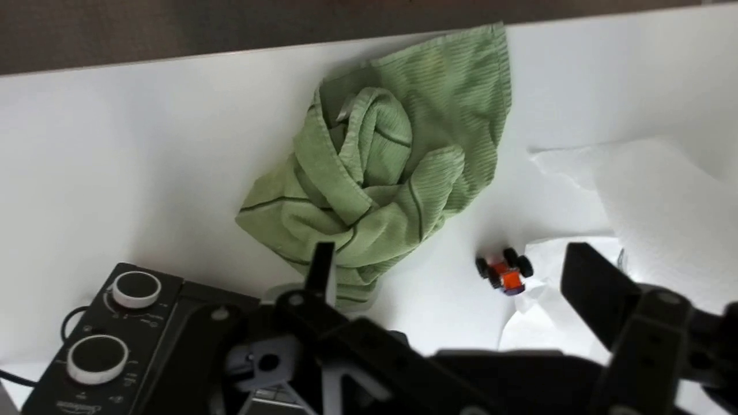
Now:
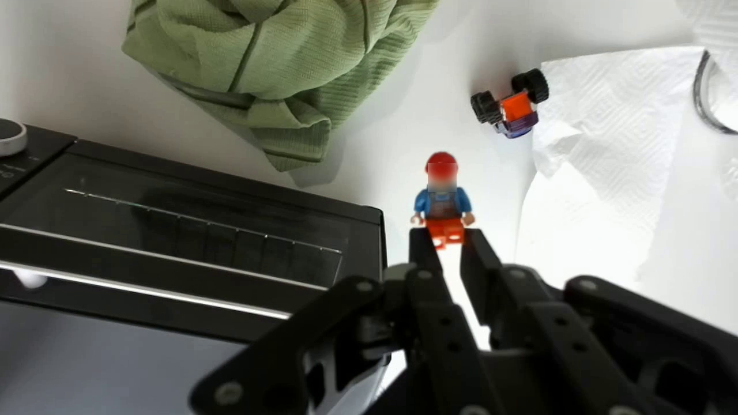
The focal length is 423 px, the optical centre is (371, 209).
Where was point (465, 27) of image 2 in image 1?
[476, 216]
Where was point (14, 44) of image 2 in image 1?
[146, 208]
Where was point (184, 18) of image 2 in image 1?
[300, 218]
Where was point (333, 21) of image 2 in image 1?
[399, 224]
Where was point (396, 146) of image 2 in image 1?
[419, 288]
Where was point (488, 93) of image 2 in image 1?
[493, 269]
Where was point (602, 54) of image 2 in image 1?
[563, 238]
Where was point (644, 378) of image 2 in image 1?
on the gripper
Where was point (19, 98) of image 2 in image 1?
[137, 245]
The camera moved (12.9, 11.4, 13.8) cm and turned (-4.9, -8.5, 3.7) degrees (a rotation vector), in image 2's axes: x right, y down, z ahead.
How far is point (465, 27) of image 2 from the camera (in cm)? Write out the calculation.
Same point in image 1: (476, 216)
Lens distortion: small
Without the rotation = (476, 216) rotated by (4.9, 8.5, -3.7) degrees = (545, 170)
Shift in y = 170 - 27 = 143 px
Pixels from centre = 170 - 209 = -39 px
Depth = (focal length * move down - pixels from centre * move ahead) / shift = (423 * 11.4 - (-39) * 13.8) / 143 = (4822.2 - (-538.2)) / 143 = 5360.4 / 143 = 37.5 cm
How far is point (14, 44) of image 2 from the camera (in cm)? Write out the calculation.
Same point in image 1: (146, 208)
Lens distortion: small
Without the rotation = (146, 208) rotated by (4.9, 8.5, -3.7) degrees = (220, 185)
Shift in x = 220 - 14 = 206 px
Pixels from centre = 220 - 371 = -151 px
Depth = (focal length * move right - pixels from centre * move ahead) / shift = (423 * 12.9 - (-151) * 13.8) / 206 = (5456.7 - (-2083.8)) / 206 = 7540.5 / 206 = 36.6 cm
